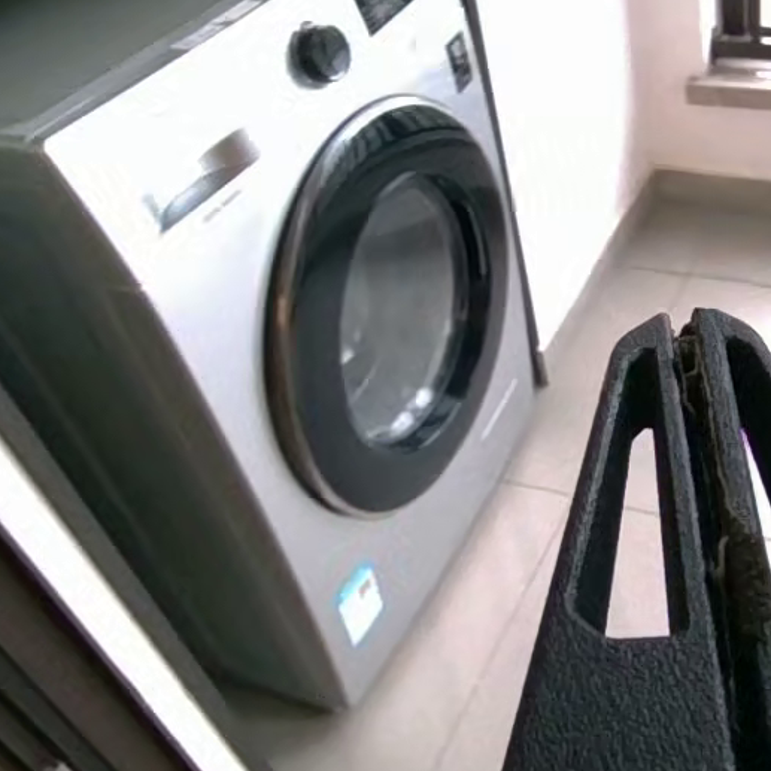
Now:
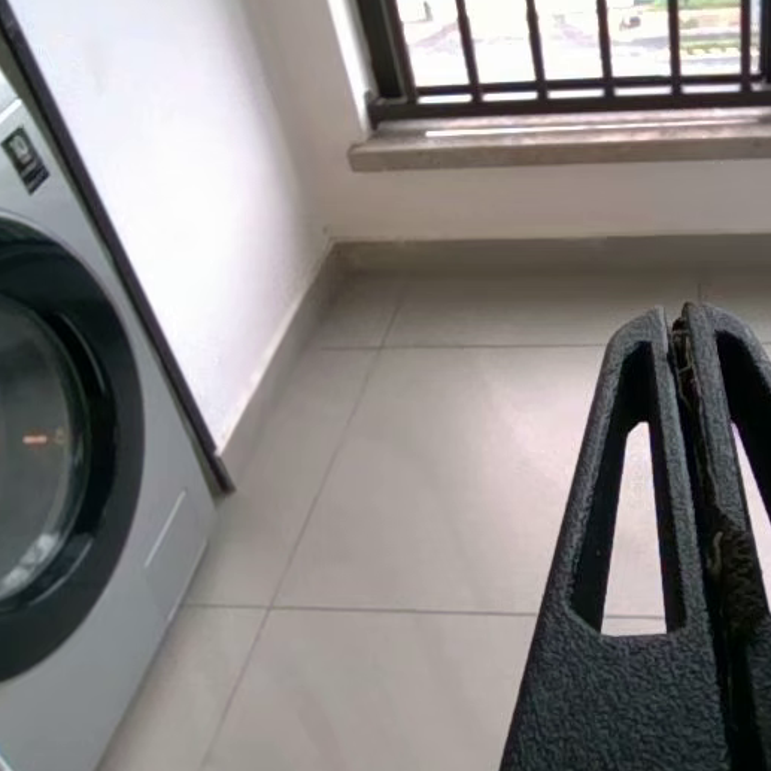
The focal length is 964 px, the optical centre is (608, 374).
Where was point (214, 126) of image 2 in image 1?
[583, 45]
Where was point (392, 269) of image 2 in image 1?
[704, 201]
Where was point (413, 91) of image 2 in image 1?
[758, 31]
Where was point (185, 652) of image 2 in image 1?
[500, 519]
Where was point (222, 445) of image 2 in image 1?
[545, 341]
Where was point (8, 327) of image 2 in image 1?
[416, 208]
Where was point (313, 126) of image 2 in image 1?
[658, 55]
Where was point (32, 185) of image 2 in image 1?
[461, 84]
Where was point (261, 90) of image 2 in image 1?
[622, 15]
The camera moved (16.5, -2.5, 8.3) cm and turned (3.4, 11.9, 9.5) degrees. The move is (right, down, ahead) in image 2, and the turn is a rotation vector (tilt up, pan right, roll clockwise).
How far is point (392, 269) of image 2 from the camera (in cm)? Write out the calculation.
Same point in image 1: (704, 201)
Lens distortion: small
With the camera's turn undone = (704, 201) rotated by (-3.4, -11.9, -9.5) degrees = (479, 262)
Shift in x = 479 - 392 = 87 px
Pixels from centre = 479 - 608 = -129 px
Depth = (focal length × move right - pixels from centre × move ahead) / shift = (964 × 16.5 - (-129) × 8.3) / 87 = (15906 - (-1070.7)) / 87 = 16976.7 / 87 = 195.1 cm
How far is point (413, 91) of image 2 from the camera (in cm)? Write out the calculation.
Same point in image 1: (758, 31)
Lens distortion: small
With the camera's turn undone = (758, 31) rotated by (-3.4, -11.9, -9.5) degrees = (504, 92)
Shift in x = 504 - 413 = 91 px
Pixels from centre = 504 - 608 = -104 px
Depth = (focal length × move right - pixels from centre × move ahead) / shift = (964 × 16.5 - (-104) × 8.3) / 91 = (15906 - (-863.2)) / 91 = 16769.2 / 91 = 184.3 cm
